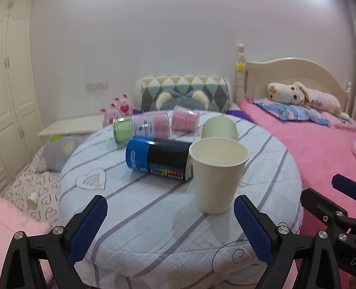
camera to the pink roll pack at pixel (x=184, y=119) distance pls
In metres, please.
Looks like 0.413 metres.

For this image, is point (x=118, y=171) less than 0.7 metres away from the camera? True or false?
true

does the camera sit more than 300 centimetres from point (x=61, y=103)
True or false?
false

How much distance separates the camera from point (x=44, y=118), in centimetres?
Its depth is about 147.7 centimetres.

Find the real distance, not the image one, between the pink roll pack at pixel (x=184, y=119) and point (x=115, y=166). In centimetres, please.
About 21.3 centimetres.

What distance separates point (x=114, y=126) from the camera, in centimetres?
Around 35.1 centimetres.

